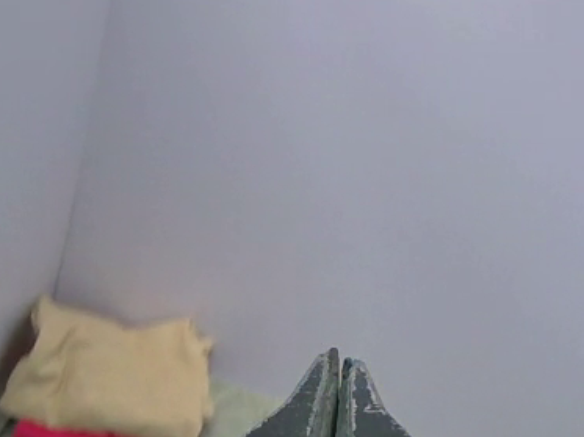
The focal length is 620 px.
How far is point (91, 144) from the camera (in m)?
0.792
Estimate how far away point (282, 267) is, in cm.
88.2
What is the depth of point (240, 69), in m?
0.740
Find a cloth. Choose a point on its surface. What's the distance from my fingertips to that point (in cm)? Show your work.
Where the fingertips would meet: pixel (344, 369), depth ~ 14.9 cm
Cloth: pixel (97, 375), depth ~ 79.4 cm
Ahead = object depth - fingertip depth = 79.4 - 14.9 = 64.5 cm
Right of the fingertips ~ -34.7 cm
Down from the fingertips ~ 8.4 cm
Total distance = sqrt(ahead**2 + right**2 + down**2) = sqrt(64.5**2 + (-34.7)**2 + 8.4**2) = 73.7 cm
